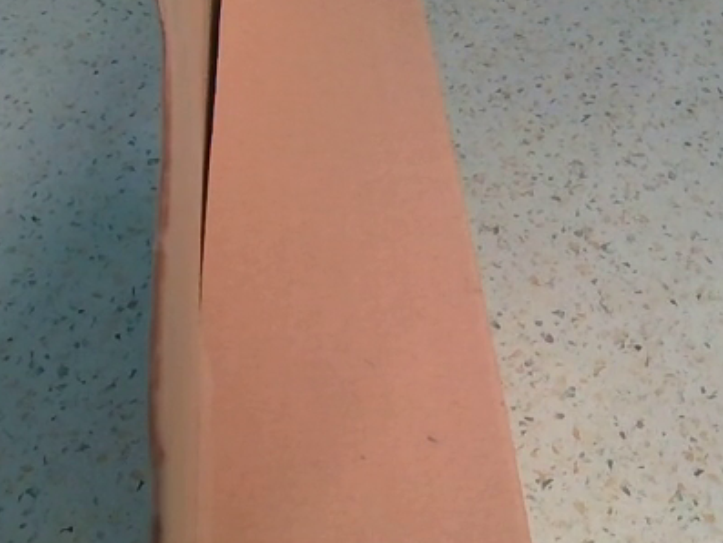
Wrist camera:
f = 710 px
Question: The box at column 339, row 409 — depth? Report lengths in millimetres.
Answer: 85

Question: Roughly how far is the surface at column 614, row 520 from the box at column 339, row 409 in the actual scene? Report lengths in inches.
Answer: 5.3

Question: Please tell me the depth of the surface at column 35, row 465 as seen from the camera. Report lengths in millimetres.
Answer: 192

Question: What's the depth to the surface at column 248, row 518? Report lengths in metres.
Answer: 0.077

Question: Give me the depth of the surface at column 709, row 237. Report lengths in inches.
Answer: 9.5

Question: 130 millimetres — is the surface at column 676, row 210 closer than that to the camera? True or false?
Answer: False.

